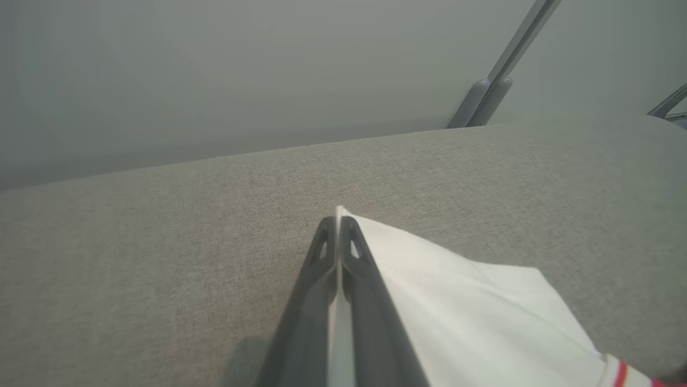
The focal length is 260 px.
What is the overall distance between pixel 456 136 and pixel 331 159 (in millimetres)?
111

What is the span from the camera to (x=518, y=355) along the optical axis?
122 mm

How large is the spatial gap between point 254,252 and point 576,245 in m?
0.195

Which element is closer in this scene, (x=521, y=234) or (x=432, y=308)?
(x=432, y=308)

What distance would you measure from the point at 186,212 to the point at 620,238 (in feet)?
0.917

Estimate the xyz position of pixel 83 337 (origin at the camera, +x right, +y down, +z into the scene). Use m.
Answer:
(-0.097, 0.049, 0.093)

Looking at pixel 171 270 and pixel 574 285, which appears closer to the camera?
pixel 171 270

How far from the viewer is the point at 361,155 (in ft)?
0.583

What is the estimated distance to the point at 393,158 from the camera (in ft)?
0.593

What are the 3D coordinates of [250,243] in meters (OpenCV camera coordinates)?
(-0.044, 0.018, 0.125)

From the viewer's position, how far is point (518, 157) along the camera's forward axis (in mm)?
210

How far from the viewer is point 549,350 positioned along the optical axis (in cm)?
12.4

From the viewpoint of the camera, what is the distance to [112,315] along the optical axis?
3.88 inches

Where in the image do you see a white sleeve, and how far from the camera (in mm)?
[473,312], 129 mm

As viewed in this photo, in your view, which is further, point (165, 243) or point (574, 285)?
point (574, 285)

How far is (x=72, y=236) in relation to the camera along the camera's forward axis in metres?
0.112

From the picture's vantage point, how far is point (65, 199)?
12.2 cm

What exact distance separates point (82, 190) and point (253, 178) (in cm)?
8.3
